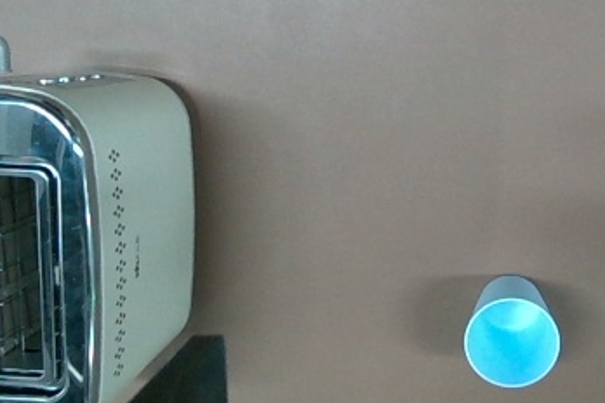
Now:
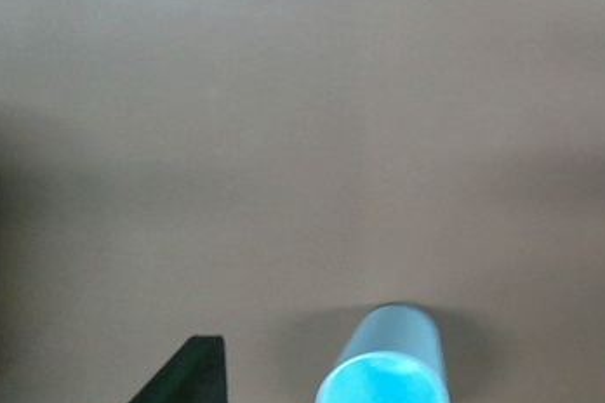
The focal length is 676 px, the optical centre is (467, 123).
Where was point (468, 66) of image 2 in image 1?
[585, 98]
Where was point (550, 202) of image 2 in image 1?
out of view
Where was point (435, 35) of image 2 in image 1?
[563, 74]
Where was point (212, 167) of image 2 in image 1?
[388, 158]
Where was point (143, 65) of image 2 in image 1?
[348, 79]
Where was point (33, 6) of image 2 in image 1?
[276, 30]
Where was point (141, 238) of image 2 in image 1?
[327, 208]
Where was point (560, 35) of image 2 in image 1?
out of view
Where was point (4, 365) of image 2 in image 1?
[209, 298]
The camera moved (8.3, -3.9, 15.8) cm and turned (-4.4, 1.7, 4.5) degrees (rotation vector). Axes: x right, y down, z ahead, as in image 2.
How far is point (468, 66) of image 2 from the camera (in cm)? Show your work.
In image 1: (585, 98)
Lens distortion: small
Without the rotation = (585, 98) rotated by (4.4, -1.7, -4.5) degrees = (561, 38)
Disparity in x = 561 - 468 = 93 px
Pixels from centre = 561 - 467 = 94 px
Depth = (focal length × move right - pixels from centre × move ahead) / disparity = (676 × 8.3 - 94 × 15.8) / 93 = (5610.8 - 1485.2) / 93 = 4125.6 / 93 = 44.4 cm
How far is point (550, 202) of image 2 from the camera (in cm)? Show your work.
In image 1: out of view, so can't triangulate
Depth by eye ≈ 46.5 cm
